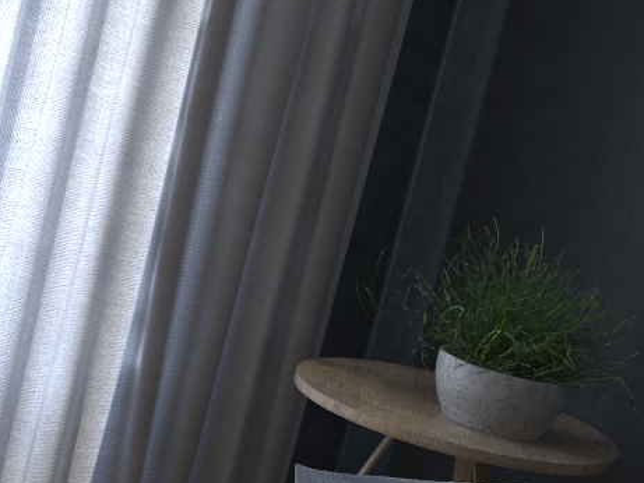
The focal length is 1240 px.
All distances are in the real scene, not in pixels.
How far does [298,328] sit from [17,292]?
61cm

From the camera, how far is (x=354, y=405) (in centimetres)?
201

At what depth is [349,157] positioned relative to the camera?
8.87 feet

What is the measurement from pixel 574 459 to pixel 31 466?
1127mm

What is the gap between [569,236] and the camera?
257cm

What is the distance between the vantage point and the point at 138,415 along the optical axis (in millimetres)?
2576

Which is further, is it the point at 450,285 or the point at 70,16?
the point at 450,285

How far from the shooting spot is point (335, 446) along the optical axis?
3.12m

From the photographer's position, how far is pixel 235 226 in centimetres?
260

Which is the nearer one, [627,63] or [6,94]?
[6,94]

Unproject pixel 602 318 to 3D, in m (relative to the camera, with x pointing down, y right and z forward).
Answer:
(0.16, 0.56, 2.45)

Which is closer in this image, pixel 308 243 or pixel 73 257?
pixel 73 257

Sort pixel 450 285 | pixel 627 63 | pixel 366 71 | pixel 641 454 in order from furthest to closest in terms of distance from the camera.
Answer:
pixel 450 285, pixel 366 71, pixel 627 63, pixel 641 454

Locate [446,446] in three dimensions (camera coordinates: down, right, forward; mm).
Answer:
(319, 193, 1913)

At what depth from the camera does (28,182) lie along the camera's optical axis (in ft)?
7.91

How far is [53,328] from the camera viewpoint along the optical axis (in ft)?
8.04

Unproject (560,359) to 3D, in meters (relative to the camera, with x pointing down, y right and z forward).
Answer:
(0.20, 0.41, 2.08)

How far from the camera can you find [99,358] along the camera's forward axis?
8.23ft

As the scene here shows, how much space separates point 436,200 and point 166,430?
840mm

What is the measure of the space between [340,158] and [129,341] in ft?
1.93

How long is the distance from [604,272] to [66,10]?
1152 millimetres

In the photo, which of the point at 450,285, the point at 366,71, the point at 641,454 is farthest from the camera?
the point at 450,285

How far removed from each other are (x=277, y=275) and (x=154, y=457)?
47 cm
